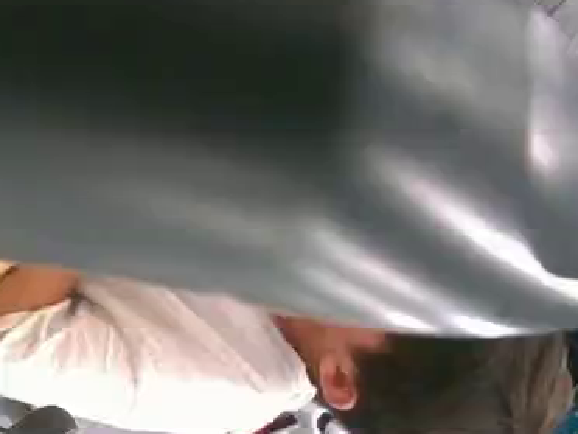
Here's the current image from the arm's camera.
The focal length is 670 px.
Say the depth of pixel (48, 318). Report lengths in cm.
The camera is 63.7 cm from pixel (48, 318).
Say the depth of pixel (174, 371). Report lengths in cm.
The camera is 64.3 cm from pixel (174, 371).
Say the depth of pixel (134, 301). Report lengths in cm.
The camera is 67.7 cm from pixel (134, 301).
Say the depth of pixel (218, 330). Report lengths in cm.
The camera is 67.5 cm from pixel (218, 330).
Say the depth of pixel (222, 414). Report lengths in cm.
The camera is 66.2 cm from pixel (222, 414).
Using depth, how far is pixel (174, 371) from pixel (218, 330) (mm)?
I get 62 mm.
